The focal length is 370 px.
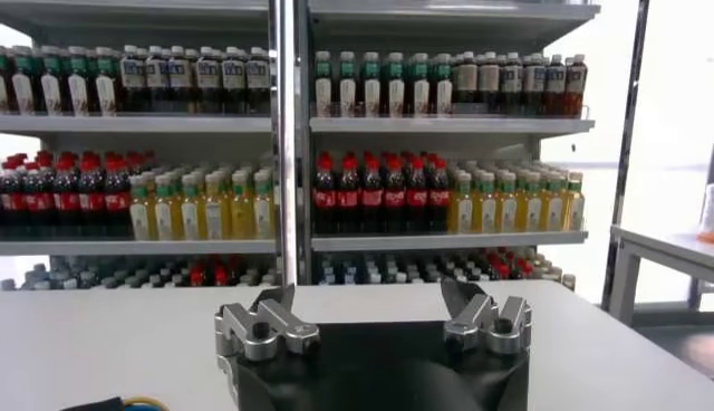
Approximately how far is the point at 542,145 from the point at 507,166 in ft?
0.971

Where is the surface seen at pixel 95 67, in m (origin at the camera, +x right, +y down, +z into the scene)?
(-0.771, -0.411, 1.063)

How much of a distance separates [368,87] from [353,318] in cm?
79.3

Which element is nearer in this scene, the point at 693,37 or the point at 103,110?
the point at 103,110

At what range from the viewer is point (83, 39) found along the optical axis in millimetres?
1313

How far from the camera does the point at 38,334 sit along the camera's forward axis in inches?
18.00

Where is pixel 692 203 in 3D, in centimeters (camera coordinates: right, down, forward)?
(165.7, -3.0, 183.7)

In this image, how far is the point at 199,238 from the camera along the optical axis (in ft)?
3.668

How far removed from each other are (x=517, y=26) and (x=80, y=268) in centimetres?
167.8

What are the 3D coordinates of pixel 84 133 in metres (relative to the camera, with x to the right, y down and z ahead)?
(-1.021, -0.281, 1.351)

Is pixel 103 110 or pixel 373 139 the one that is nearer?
pixel 103 110

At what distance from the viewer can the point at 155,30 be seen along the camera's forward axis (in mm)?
1269

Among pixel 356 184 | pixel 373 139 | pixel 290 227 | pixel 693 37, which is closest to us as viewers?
pixel 290 227

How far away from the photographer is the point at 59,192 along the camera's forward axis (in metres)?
1.068

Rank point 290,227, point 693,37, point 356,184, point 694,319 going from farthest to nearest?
point 694,319
point 693,37
point 356,184
point 290,227

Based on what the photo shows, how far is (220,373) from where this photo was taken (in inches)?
15.32

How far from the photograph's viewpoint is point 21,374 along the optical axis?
38.4cm

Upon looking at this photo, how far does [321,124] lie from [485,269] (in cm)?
72.9

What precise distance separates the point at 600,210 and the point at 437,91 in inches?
43.93

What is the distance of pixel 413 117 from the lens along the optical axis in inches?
43.90

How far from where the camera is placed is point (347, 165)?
1137 mm

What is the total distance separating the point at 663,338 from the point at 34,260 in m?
3.029

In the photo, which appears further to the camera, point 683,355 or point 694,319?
point 694,319
